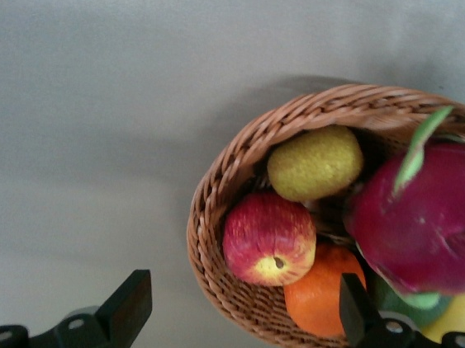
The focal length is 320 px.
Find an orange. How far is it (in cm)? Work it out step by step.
Pixel: (320, 298)
Endpoints: (305, 331), (342, 247)
Span in pixels = √((342 - 305)² + (331 - 247)²) = 92 px
Actual span ≈ 7.5 cm
Distance = focal length · actual span / span in pixels = 320 · 7.5 / 92 = 26.1 cm
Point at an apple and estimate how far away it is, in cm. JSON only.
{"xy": [269, 238], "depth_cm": 21.8}
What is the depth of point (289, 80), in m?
0.25
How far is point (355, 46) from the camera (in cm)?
23.9
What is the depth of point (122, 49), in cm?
24.6
